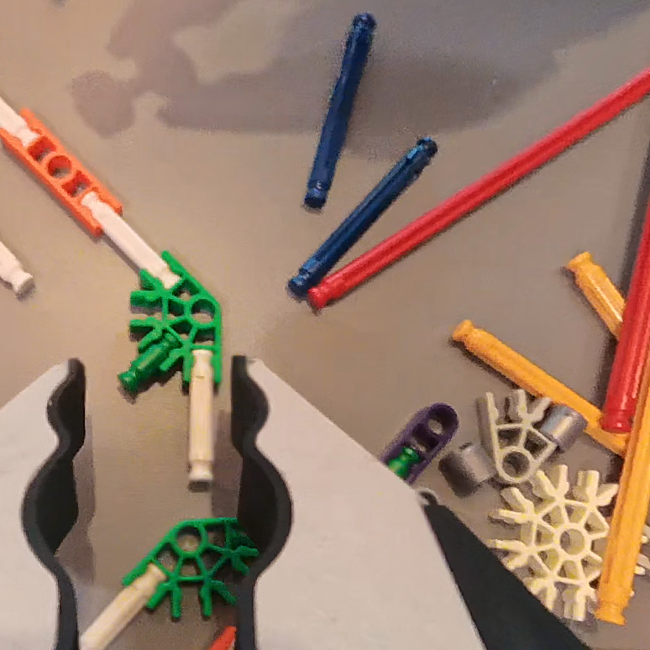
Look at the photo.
please estimate depth for the white rod at pixel [127, 615]
Use centimetres.
14.8
I want to know how far the spot at [155, 362] is from the camera. Use centimetres.
16.4
please estimate depth for the spot at [577, 375]
Use centimetres.
20.0
Find the distance between the spot at [437, 172] and the camera. Use centimetres.
20.7
How far is it from the white rod at pixel [127, 615] over to the spot at [577, 375]? Use centimetres.
13.3
If you stretched a string from the spot at [626, 590] straight to the spot at [372, 301], how long would it be? Use centimetres.
9.3
